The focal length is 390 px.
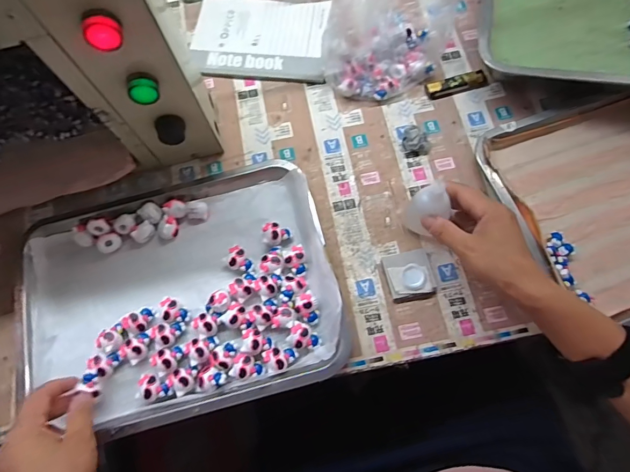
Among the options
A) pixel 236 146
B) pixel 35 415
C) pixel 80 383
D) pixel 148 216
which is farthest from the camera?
pixel 236 146

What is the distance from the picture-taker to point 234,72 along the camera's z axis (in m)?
0.539

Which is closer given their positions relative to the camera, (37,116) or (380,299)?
(380,299)

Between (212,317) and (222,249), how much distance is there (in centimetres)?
8.0

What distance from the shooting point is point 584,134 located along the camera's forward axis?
1.593 feet

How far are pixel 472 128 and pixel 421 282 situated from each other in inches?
8.66

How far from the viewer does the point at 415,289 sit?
42.5 centimetres

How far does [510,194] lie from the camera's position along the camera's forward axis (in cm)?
44.6

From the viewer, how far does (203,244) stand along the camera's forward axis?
45.6 cm

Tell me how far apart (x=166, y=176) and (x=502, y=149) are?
0.423 metres

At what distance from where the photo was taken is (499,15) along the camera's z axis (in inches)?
20.95

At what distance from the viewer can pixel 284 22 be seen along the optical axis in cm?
56.0

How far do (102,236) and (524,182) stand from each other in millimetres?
505

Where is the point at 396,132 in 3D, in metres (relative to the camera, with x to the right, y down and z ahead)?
(0.105, -0.134, 0.503)

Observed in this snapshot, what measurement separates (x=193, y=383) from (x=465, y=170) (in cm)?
39.8

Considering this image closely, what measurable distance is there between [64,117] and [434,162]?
48.4 centimetres

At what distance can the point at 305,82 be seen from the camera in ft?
1.758

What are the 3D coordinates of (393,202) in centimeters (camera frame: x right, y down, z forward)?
(9.6, -4.1, 47.5)

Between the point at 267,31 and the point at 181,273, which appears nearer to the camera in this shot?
the point at 181,273

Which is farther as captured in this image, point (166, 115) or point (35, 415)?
point (166, 115)

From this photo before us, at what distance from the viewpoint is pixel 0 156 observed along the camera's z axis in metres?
0.498

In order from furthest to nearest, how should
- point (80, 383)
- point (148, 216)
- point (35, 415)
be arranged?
point (148, 216)
point (80, 383)
point (35, 415)

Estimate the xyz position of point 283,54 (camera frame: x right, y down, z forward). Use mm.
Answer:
(-44, -254, 544)
